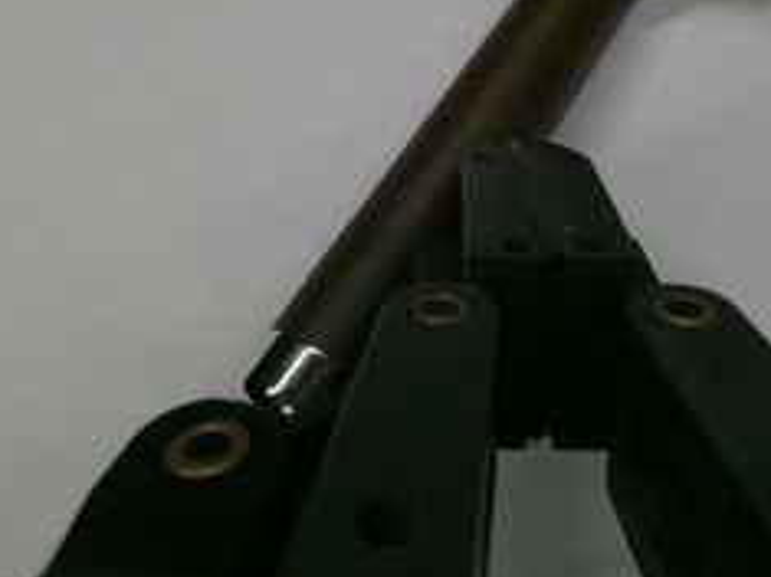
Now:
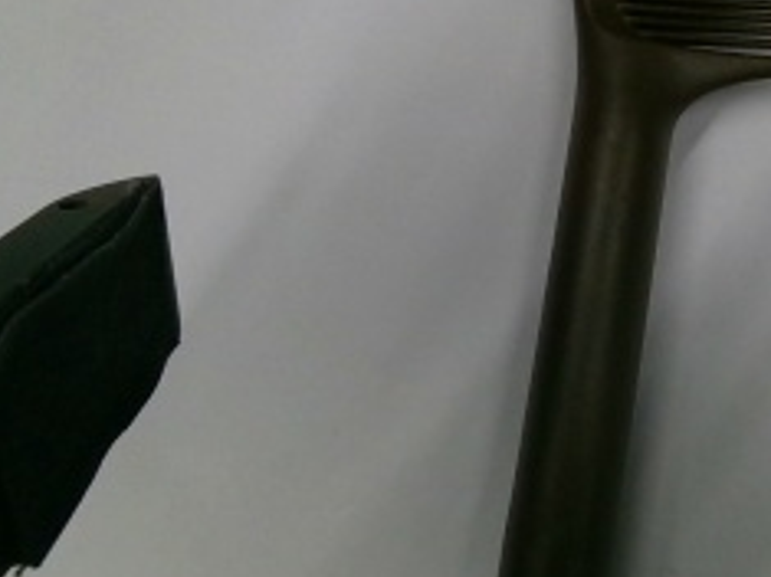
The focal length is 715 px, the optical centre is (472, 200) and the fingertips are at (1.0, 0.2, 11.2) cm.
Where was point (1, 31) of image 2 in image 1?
out of view
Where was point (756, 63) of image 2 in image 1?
out of view
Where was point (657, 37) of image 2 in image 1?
out of view
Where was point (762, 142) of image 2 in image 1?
[723, 39]
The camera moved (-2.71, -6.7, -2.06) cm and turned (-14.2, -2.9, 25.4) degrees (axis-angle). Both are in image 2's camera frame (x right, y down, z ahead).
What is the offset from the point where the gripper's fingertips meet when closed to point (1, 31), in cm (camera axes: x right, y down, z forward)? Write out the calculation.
Match in image 1: out of view, so can't triangulate
Depth by eye ≈ 20.1 cm
Right of the camera ≈ -13.4 cm
Down from the camera ≈ -4.8 cm
From the fingertips = (right, down, depth) − fingertips = (-13.4, -4.8, 20.1) − (1.0, 0.2, 11.2) = (-14.4, -5.0, 8.9) cm
If I closed now, would that point be between the fingertips? no
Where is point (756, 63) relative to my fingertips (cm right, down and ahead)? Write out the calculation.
Match in image 1: out of view, so can't triangulate
Depth by eye ≈ 13.3 cm
Right of the camera = (x − centre x) × depth ÷ focal length = (756 − 472) × 13.3 ÷ 715 = 5.3 cm
Down from the camera = (y − centre y) × depth ÷ focal length = (63 − 200) × 13.3 ÷ 715 = -2.5 cm
From the fingertips = (right, down, depth) − fingertips = (5.3, -2.5, 13.3) − (1.0, 0.2, 11.2) = (4.3, -2.7, 2.1) cm
If I closed now, would that point be between the fingertips? no
